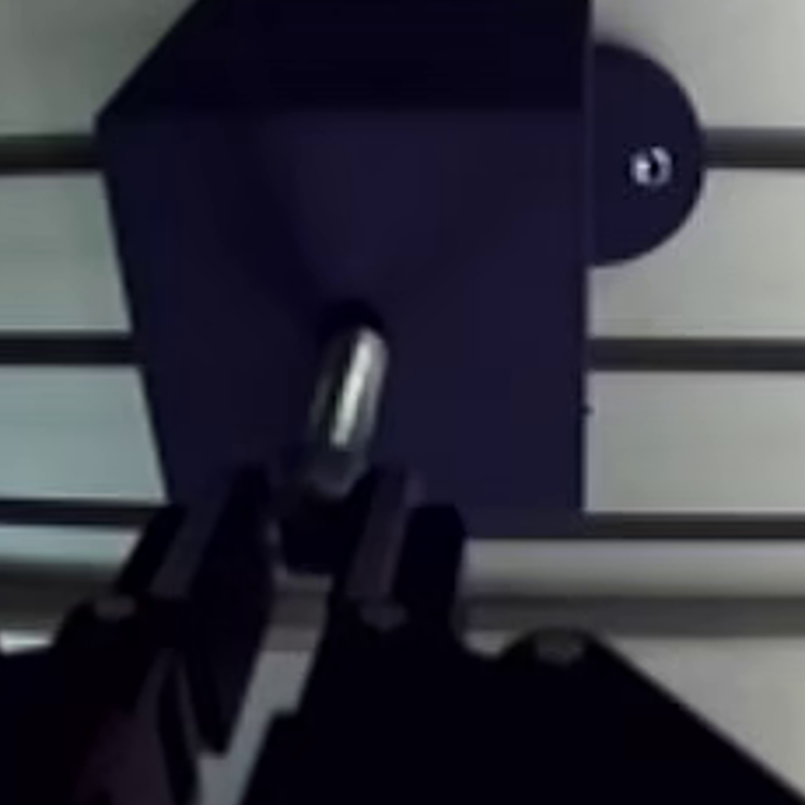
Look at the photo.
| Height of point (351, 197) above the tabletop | 70 mm. |
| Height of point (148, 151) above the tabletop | 70 mm. |
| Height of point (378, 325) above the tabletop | 72 mm. |
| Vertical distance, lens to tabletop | 248 mm. |
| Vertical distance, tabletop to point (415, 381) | 70 mm. |
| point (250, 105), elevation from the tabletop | 65 mm. |
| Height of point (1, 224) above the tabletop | 0 mm. |
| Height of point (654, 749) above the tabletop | 171 mm. |
